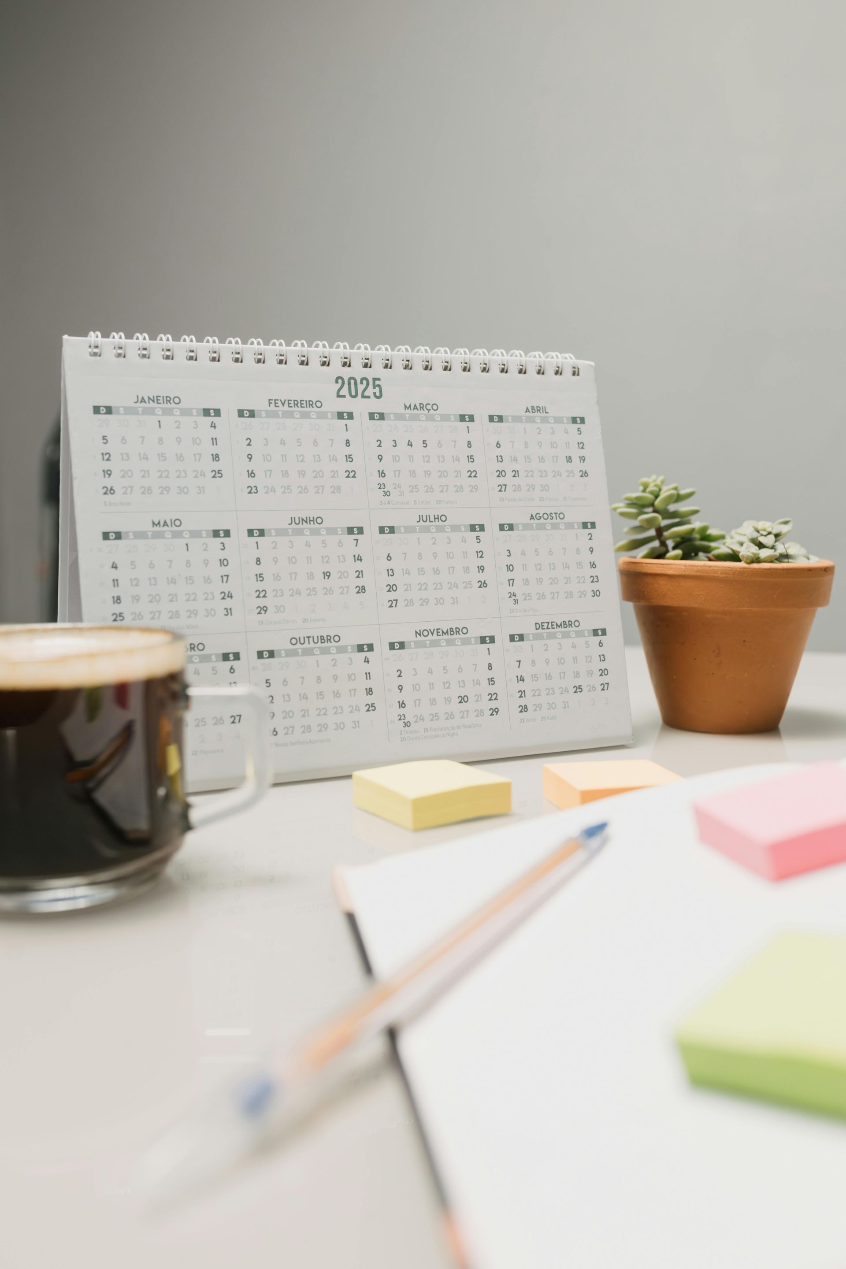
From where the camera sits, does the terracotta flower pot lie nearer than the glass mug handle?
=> No.
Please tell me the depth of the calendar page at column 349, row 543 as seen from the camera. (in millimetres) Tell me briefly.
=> Roughly 476 mm.
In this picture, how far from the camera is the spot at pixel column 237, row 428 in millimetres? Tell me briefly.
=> Roughly 466 mm.
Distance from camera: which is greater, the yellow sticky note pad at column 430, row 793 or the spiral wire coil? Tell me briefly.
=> The spiral wire coil lies farther out.
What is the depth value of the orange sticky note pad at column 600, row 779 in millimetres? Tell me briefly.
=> About 407 mm.
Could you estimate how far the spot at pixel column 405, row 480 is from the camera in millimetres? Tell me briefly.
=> It's about 487 mm away.
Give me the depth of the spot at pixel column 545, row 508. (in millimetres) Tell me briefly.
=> Estimated at 505 mm.
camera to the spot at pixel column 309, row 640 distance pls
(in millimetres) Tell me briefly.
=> I'd estimate 465 mm.
